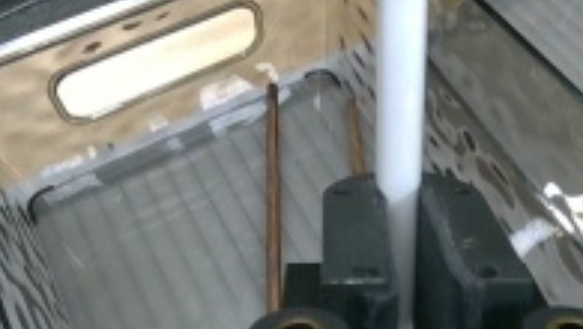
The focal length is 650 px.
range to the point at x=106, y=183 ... 28.5 cm.
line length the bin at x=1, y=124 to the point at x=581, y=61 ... 26.0 cm.
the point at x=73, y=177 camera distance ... 28.6 cm.
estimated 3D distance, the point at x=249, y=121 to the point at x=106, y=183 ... 6.8 cm.
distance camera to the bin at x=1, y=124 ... 24.6 cm.
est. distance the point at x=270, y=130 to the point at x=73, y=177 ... 8.7 cm.
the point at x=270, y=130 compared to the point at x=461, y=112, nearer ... The point at x=461, y=112.
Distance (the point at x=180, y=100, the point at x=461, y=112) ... 12.8 cm.
